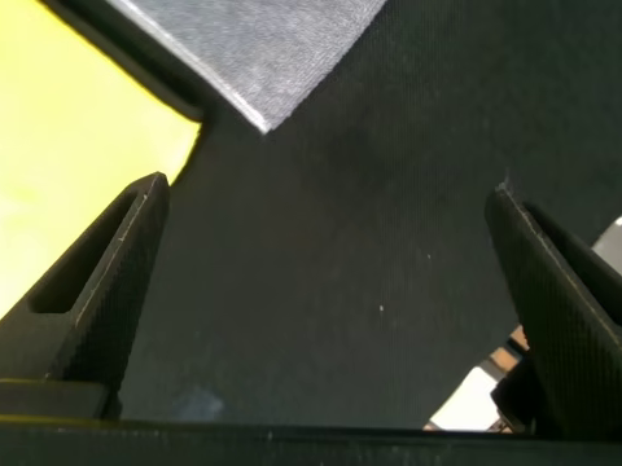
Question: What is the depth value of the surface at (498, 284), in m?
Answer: 0.269 m.

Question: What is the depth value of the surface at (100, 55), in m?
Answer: 0.216 m.

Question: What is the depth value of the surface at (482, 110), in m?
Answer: 0.241 m.

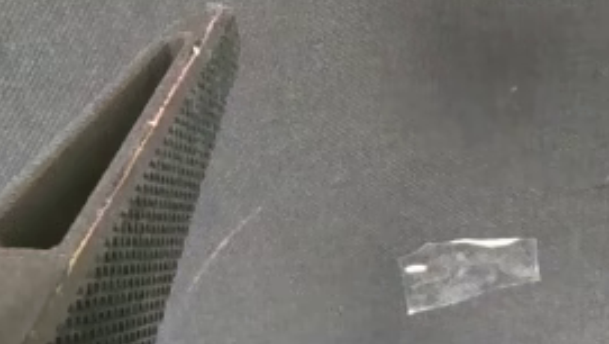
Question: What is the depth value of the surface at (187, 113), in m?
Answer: 0.114 m.

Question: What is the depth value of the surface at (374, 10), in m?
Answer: 0.251 m.

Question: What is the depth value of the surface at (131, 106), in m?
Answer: 0.112 m.

